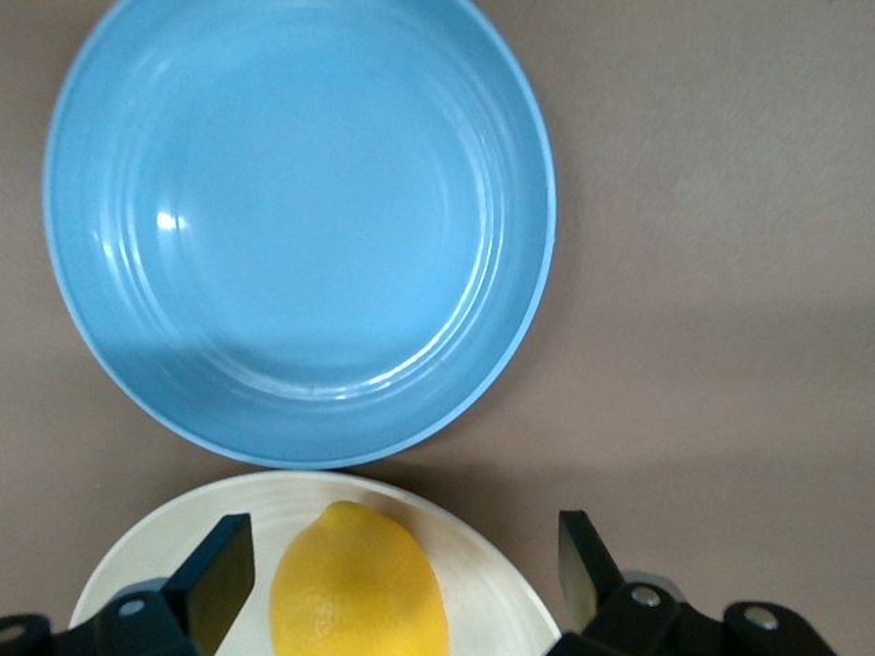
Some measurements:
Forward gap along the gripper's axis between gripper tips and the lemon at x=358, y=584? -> around 1.3 centimetres
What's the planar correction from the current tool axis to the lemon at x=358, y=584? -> left by 1.7 centimetres, down by 2.9 centimetres
